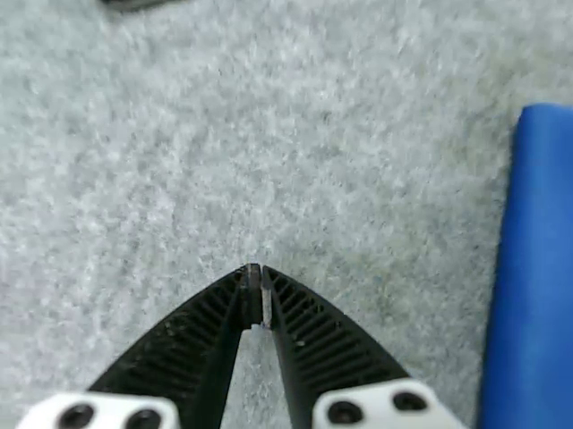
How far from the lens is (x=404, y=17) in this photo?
145 mm

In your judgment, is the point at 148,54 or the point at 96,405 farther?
the point at 148,54

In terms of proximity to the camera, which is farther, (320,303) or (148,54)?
(148,54)

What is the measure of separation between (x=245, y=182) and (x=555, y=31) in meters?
0.123

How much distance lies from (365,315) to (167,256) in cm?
7.2

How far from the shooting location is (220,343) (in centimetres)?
9.7

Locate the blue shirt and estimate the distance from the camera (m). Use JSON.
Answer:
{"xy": [537, 268], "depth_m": 0.134}

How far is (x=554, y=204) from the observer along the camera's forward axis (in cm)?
13.5

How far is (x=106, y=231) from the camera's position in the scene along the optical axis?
0.141 metres

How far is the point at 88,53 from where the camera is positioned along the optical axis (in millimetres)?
145

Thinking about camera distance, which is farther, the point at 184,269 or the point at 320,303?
the point at 184,269

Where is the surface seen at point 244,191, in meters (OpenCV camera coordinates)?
(-0.011, -0.007, 0.142)

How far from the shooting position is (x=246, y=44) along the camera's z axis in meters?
0.145

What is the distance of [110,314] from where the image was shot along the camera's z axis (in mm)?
140

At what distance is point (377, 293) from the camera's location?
0.465ft

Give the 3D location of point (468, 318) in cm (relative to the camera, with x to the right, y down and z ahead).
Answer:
(6.7, 3.7, 14.1)

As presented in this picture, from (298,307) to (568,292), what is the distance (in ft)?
0.307
